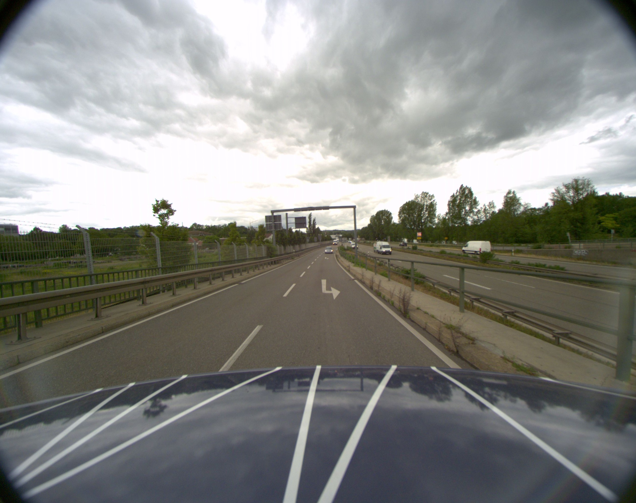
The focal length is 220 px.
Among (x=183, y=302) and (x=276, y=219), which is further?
(x=276, y=219)

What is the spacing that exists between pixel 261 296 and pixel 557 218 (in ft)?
206

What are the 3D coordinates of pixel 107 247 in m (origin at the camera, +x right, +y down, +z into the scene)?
(-6.12, -0.17, 6.45)

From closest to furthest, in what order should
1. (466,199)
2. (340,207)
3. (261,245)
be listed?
(261,245), (340,207), (466,199)

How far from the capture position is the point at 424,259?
34879 millimetres

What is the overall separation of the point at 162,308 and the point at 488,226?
82012 millimetres

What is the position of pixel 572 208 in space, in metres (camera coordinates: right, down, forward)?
(49.03, -8.84, 43.20)

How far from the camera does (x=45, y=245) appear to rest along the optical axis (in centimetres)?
501

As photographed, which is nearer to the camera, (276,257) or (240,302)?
(240,302)

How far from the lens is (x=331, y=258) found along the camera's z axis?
34971 mm

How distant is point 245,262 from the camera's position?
1698cm

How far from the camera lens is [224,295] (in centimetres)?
925

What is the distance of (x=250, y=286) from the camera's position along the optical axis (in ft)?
37.0

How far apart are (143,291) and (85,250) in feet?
5.58

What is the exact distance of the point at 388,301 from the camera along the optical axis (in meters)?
6.51

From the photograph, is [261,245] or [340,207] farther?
[340,207]

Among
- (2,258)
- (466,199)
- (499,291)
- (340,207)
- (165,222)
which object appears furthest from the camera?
(466,199)

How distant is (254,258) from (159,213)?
9597 millimetres

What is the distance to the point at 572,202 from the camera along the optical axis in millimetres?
42918

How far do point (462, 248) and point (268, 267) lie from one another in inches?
2025

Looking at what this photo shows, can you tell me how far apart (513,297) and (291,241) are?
3356 cm

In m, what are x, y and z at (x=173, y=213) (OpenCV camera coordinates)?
(-7.23, -2.03, 11.11)

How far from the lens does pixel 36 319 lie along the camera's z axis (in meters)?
3.99
